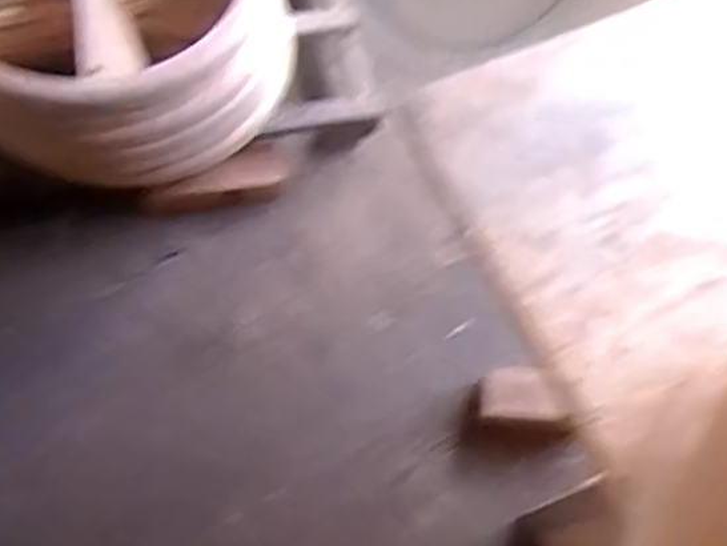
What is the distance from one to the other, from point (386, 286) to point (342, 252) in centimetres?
11.8

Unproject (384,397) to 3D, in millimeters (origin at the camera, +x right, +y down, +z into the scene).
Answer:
(41, 238, 1495)

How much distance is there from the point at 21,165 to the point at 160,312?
368 mm

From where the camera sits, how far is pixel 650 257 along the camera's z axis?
2.538 ft

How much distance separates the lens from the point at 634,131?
84.2 centimetres

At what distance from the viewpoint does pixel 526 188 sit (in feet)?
2.58

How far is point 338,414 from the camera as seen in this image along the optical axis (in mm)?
1489

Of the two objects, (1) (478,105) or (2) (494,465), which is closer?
(1) (478,105)

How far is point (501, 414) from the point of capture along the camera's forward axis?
144.7cm

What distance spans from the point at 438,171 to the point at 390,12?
1.27 metres

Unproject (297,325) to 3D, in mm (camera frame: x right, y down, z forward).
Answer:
(-128, 103, 1545)

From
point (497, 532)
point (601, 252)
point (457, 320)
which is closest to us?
point (601, 252)

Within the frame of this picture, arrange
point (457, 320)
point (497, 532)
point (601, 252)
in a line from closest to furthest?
point (601, 252) → point (497, 532) → point (457, 320)

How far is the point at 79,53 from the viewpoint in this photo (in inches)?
53.11

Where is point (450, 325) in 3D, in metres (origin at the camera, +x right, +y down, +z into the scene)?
(0.171, 0.102, 1.521)

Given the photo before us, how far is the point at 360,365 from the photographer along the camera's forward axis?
1.52 m

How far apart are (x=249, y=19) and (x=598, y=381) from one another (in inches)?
34.89

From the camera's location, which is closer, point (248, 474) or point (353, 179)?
point (248, 474)

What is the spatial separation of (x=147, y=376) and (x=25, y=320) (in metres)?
0.26

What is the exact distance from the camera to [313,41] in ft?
5.54

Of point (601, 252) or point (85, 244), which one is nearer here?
point (601, 252)

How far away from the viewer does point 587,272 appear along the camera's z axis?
0.76 metres

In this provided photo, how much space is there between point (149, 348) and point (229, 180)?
0.38m
